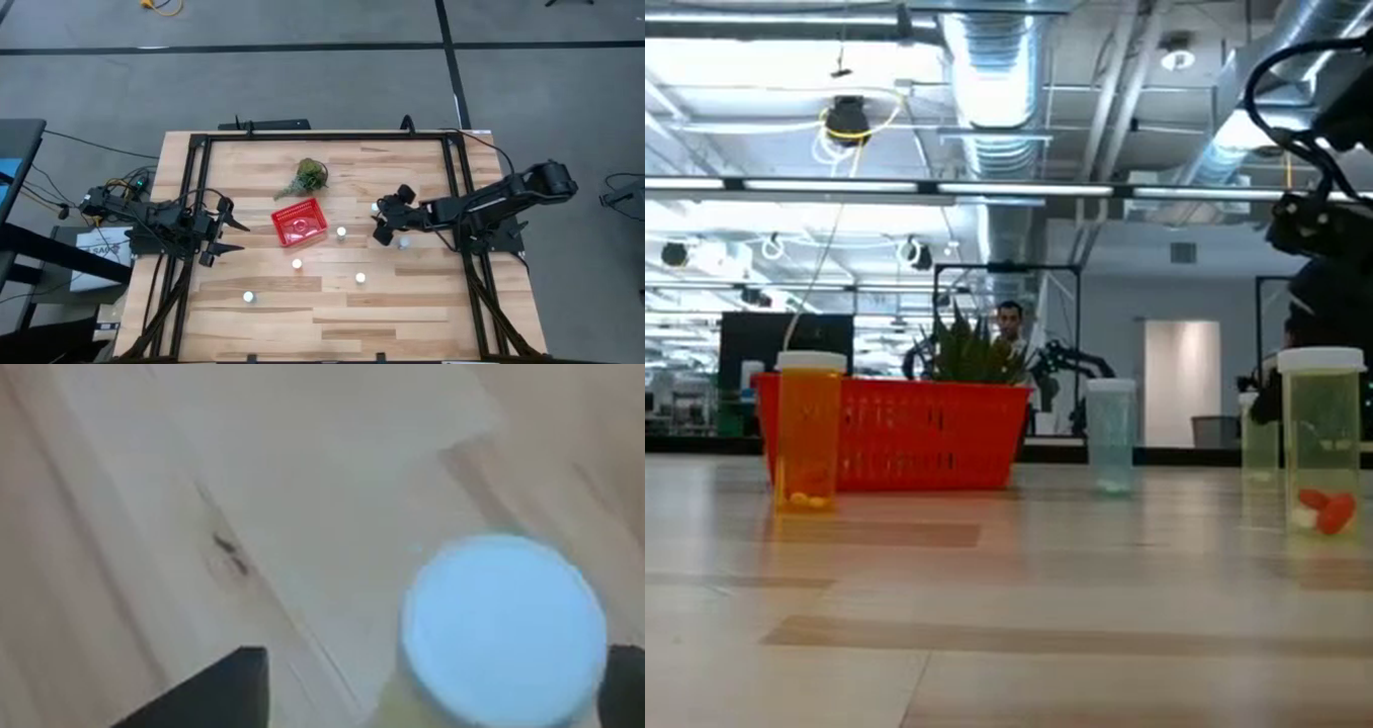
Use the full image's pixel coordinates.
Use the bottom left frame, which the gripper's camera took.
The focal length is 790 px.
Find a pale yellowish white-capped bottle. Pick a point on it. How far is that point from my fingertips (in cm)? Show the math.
Where the fingertips would meet: pixel (440, 675), depth ≈ 10.9 cm
Pale yellowish white-capped bottle: pixel (500, 644), depth ≈ 9.4 cm
Forward = object depth − fingertip depth = 9.4 − 10.9 = -1.5 cm
Right of the fingertips ≈ 0.6 cm
Down from the fingertips ≈ -0.6 cm
Straight-line distance = √(forward² + right² + down²) = √((-1.5)² + 0.6² + (-0.6)²) = 1.7 cm
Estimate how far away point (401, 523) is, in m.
0.178
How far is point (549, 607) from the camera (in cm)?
9.7
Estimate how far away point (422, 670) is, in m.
0.092
